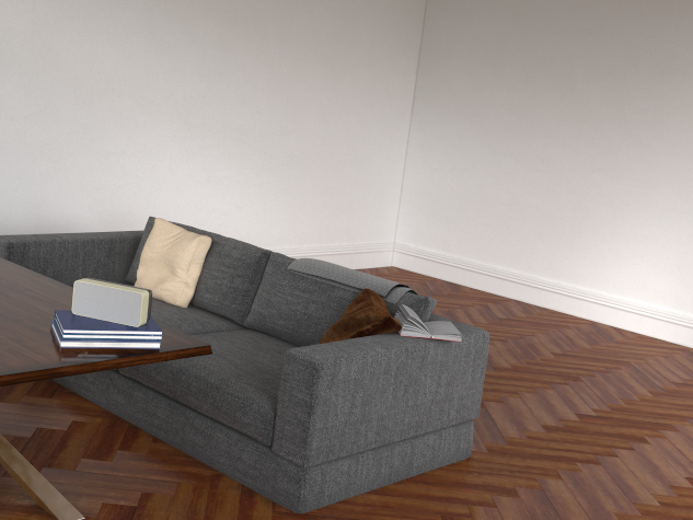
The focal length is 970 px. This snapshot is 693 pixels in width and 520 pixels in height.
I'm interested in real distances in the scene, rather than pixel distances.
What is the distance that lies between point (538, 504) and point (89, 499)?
1960 millimetres

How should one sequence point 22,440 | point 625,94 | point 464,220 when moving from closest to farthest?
point 22,440, point 625,94, point 464,220

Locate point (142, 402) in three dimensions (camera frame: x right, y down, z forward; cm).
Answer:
(-97, 68, 460)

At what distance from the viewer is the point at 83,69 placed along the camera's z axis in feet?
22.2

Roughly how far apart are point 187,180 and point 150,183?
37 centimetres

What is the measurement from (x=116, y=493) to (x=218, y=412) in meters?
0.57

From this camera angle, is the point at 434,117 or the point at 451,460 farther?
the point at 434,117

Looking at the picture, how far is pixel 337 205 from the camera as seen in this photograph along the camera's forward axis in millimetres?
9110

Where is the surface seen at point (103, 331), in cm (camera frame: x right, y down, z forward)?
(-83, 24, 328)

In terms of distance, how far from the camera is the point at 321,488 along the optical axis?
401cm

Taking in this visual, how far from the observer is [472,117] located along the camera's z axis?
9.19 m

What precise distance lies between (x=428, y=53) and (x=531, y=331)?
315 centimetres

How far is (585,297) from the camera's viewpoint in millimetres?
8503

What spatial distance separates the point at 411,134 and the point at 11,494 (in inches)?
260

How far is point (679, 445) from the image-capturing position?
548 centimetres

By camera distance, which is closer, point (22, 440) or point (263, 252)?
point (22, 440)

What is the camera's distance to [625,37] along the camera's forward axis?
8.17 metres

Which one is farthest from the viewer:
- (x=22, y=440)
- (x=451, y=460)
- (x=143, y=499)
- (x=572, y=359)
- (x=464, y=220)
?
(x=464, y=220)

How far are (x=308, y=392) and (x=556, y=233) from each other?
526 centimetres

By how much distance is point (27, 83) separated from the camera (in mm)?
6467

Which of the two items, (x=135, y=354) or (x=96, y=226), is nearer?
(x=135, y=354)

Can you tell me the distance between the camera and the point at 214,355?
15.1 feet

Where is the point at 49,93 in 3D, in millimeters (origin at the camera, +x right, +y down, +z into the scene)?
(-2062, -1157, 6610)
